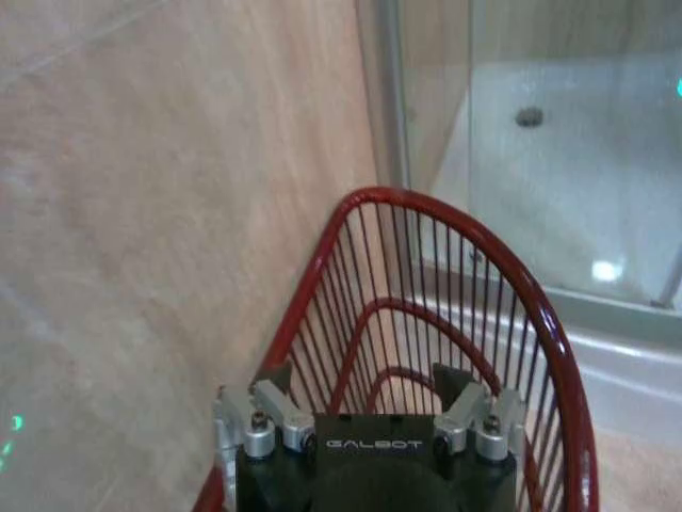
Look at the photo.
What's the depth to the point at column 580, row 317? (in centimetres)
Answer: 52.9
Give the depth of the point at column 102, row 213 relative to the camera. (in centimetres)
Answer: 21.4
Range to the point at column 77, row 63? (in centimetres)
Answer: 19.3
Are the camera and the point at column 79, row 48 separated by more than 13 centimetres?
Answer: Yes.
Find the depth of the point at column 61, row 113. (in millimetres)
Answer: 190
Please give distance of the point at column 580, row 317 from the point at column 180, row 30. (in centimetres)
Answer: 58.2
